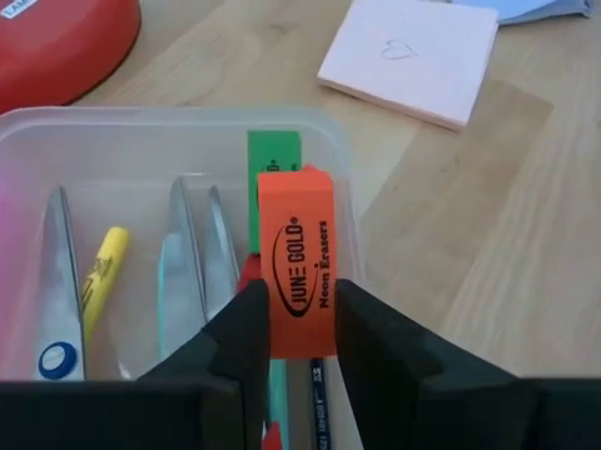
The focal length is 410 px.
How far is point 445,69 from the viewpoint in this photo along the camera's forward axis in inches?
8.17

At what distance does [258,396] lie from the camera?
0.077 metres

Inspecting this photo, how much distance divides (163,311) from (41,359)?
3.8cm

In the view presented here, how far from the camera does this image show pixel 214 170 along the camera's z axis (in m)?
0.168

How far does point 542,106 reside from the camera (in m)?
0.214

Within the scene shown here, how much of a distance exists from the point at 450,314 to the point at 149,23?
221 millimetres

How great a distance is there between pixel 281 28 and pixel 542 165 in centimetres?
15.4

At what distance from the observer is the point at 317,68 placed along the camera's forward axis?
0.218 metres

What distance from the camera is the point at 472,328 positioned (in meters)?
0.155

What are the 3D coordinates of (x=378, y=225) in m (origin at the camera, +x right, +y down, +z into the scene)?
(0.032, 0.000, 0.173)

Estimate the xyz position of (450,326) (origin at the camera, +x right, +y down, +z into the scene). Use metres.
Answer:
(0.055, 0.038, 0.155)

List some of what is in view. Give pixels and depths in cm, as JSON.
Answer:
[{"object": "orange eraser", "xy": [296, 264], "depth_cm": 10.5}, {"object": "yellow marker", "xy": [103, 270], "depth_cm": 14.0}, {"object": "green eraser", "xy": [273, 149], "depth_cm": 14.9}]

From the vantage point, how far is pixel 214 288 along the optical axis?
0.141 m

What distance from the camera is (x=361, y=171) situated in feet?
0.612

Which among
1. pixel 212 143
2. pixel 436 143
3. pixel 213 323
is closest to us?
pixel 213 323

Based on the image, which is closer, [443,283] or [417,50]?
[443,283]

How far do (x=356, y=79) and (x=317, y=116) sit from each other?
6.0cm

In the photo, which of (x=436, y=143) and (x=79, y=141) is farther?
(x=436, y=143)
